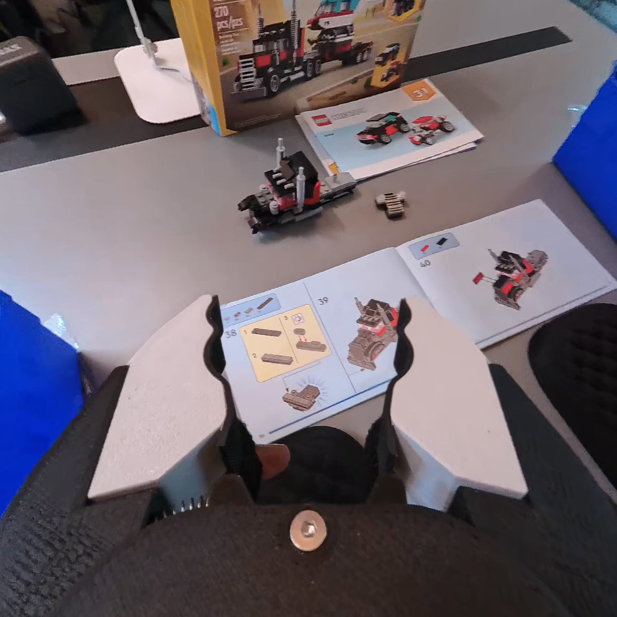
the plain grey table located at <111, 229> depth estimate (centimetres) ... 31.4
the open manual located at <500, 309> depth estimate (centimetres) ... 29.3
the stand located at <155, 82> depth estimate (centimetres) ... 41.1
the dark strip located at <500, 46> depth estimate (centimetres) ... 50.0
the spot at pixel <115, 347> depth estimate (centimetres) ... 26.2
the spot at pixel <429, 373> depth estimate (centimetres) ... 8.4
